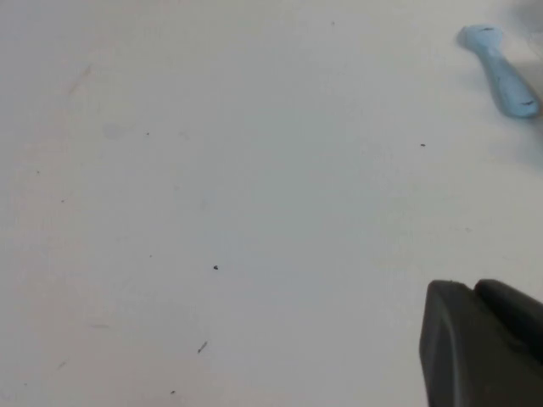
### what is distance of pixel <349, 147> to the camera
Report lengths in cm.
Its depth is about 36.1 centimetres.

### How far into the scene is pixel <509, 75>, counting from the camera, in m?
Depth: 0.400 metres.

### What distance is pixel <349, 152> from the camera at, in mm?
Somewhere near 356 millimetres.

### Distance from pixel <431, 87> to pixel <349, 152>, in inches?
roughly 4.1 inches

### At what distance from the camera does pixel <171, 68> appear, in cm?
Roughly 47.7 centimetres.

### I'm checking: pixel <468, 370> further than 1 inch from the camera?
yes

